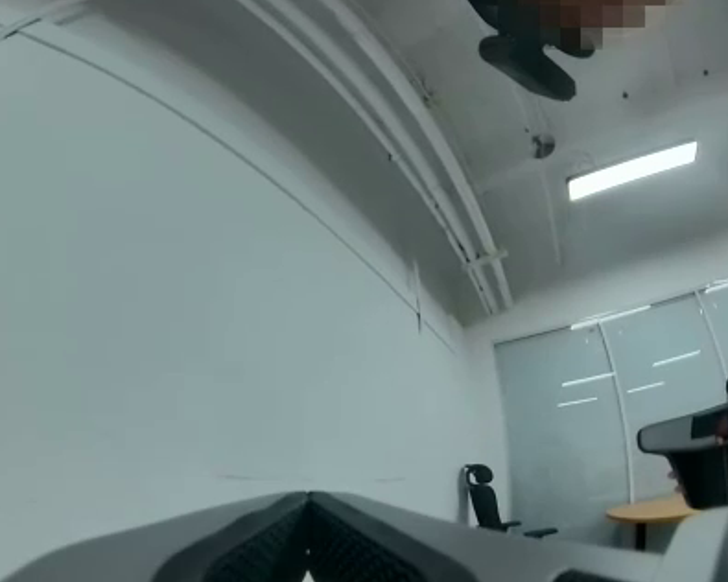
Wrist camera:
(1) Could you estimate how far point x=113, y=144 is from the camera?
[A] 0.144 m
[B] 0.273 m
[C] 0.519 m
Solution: [C]
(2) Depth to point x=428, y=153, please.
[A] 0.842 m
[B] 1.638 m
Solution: [B]
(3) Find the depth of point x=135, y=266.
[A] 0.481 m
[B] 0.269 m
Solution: [A]
